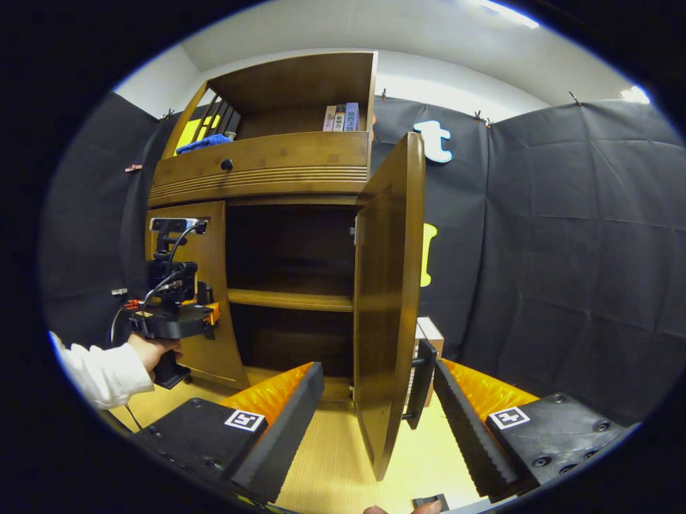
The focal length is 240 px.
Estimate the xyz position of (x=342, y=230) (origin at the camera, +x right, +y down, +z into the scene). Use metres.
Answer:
(-0.002, -0.102, 0.787)

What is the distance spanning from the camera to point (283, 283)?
0.611 m

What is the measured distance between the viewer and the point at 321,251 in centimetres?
79.6

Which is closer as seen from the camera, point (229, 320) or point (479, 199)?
point (229, 320)

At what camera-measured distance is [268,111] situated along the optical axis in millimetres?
736

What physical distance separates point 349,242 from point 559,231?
2.663 ft

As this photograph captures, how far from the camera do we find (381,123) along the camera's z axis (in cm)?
86.7

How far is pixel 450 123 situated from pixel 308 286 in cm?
110.9

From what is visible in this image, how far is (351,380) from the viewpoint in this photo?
1.715 feet

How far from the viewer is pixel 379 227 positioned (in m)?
0.201

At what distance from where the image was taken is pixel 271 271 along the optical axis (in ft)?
2.627

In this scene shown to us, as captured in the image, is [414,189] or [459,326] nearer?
[414,189]

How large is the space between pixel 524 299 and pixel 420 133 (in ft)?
3.132

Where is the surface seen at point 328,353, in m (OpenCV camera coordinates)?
(-0.056, 0.354, 0.687)

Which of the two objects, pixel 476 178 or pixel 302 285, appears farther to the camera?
pixel 476 178

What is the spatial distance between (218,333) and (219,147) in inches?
18.34

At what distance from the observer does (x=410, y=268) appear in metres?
0.126

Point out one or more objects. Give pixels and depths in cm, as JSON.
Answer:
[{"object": "round knob", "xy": [226, 164], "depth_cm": 38.2}, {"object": "blue cloth", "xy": [203, 143], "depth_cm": 44.3}]
